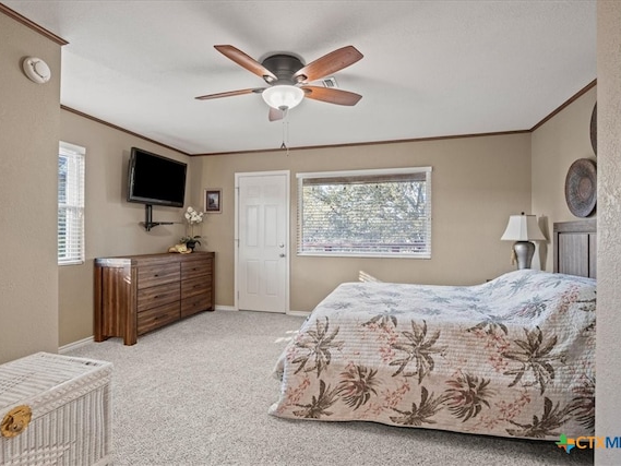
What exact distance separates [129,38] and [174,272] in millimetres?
2793

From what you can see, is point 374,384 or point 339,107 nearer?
point 374,384

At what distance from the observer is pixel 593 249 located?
2.70 meters

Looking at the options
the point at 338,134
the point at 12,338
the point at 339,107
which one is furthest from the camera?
the point at 338,134

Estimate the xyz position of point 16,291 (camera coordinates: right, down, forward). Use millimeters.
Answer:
(-1607, 322, 1822)

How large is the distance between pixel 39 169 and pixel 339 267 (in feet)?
11.5

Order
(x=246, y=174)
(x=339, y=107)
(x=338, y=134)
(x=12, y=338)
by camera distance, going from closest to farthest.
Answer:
(x=12, y=338)
(x=339, y=107)
(x=338, y=134)
(x=246, y=174)

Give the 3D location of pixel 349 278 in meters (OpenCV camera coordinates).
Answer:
(0.53, 0.62, 4.67)

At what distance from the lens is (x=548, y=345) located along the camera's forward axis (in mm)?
1917

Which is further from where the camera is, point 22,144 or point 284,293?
point 284,293

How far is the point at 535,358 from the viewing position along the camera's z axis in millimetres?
1916

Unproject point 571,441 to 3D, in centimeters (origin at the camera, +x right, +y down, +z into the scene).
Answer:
(137, 110, 185)

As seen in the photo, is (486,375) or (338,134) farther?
(338,134)

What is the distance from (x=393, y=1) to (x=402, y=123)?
210 centimetres

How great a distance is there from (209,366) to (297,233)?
2.34 meters

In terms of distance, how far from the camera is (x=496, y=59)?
2.39 metres

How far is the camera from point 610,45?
3.37ft

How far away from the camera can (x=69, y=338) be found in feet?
11.0

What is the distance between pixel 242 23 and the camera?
1.96 m

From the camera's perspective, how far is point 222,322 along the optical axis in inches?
176

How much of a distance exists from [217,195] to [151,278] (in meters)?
1.82

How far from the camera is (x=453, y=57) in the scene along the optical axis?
7.75 ft

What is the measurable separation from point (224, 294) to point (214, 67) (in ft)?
11.6
